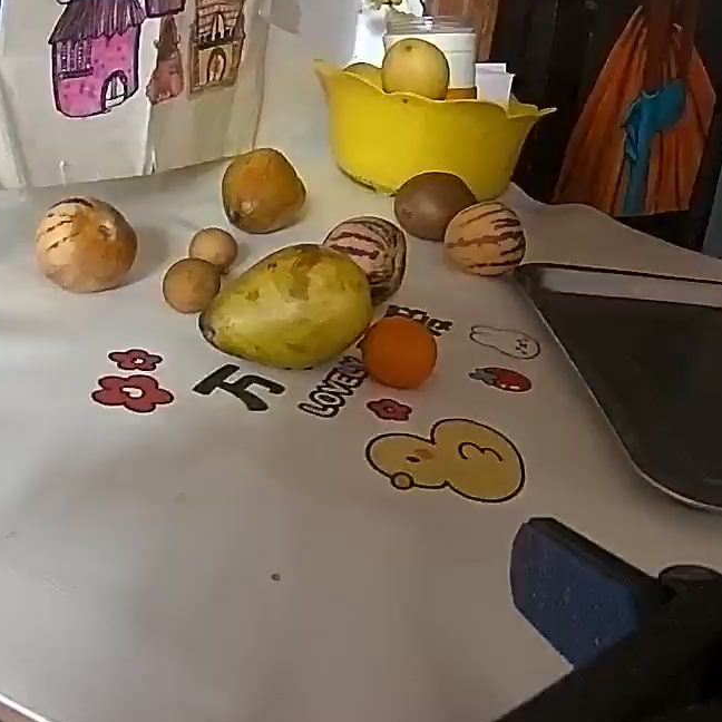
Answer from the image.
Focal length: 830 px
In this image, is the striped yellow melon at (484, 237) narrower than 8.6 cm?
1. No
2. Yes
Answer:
2
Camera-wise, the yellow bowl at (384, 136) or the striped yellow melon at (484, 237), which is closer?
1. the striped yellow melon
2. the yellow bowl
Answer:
1
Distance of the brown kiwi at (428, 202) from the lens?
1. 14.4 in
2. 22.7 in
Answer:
2
